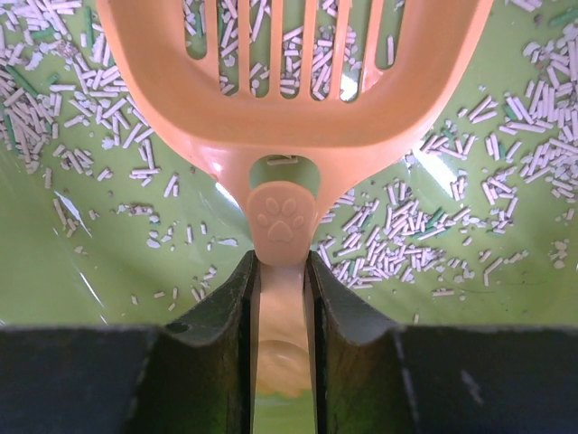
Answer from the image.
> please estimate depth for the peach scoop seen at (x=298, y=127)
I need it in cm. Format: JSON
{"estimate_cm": 11.6}
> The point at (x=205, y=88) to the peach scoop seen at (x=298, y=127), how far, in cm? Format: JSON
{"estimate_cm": 3.5}
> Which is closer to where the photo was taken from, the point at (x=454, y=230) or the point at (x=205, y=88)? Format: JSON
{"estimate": "point at (x=205, y=88)"}
